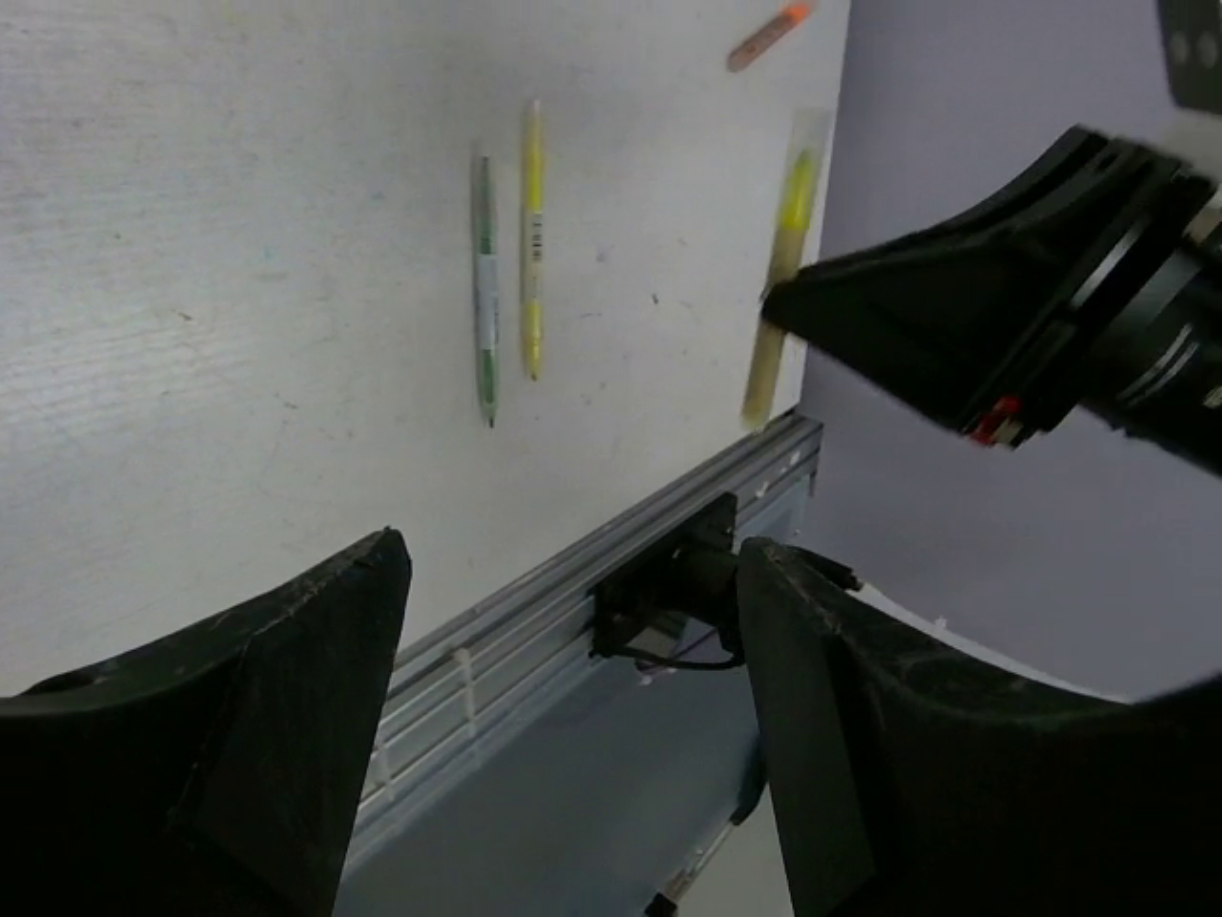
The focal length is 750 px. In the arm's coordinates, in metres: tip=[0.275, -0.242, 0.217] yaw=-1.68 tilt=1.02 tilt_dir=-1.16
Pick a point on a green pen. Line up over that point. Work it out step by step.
Green pen: at (482, 182)
Where the gripper would land: (111, 369)
Offset right in the image ≈ 0.179 m
Offset up in the image ≈ 0.048 m
Image right, in the arm's axes = (cos(yaw), sin(yaw)) = (cos(-1.68), sin(-1.68)) = (-0.109, -0.994)
Image up, in the arm's axes = (-sin(yaw), cos(yaw)) = (0.994, -0.109)
Move = offset right × image right + offset up × image up = 0.179 × (-0.109, -0.994) + 0.048 × (0.994, -0.109) = (0.028, -0.183) m
Goal = tip + move = (0.275, -0.242) + (0.028, -0.183) = (0.303, -0.425) m
Distance to move = √(0.028² + (-0.183)²) = 0.185 m
Already lined up (within 0.02 m)? 0.185 ≥ 0.02, so no
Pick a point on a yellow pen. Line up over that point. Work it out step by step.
Yellow pen: at (531, 138)
Where the gripper would land: (111, 369)
Offset right in the image ≈ 0.213 m
Offset up in the image ≈ 0.066 m
Image right, in the arm's axes = (cos(yaw), sin(yaw)) = (cos(-1.68), sin(-1.68)) = (-0.109, -0.994)
Image up, in the arm's axes = (-sin(yaw), cos(yaw)) = (0.994, -0.109)
Move = offset right × image right + offset up × image up = 0.213 × (-0.109, -0.994) + 0.066 × (0.994, -0.109) = (0.042, -0.219) m
Goal = tip + move = (0.275, -0.242) + (0.042, -0.219) = (0.317, -0.461) m
Distance to move = √(0.042² + (-0.219)²) = 0.223 m
Already lined up (within 0.02 m)? 0.223 ≥ 0.02, so no
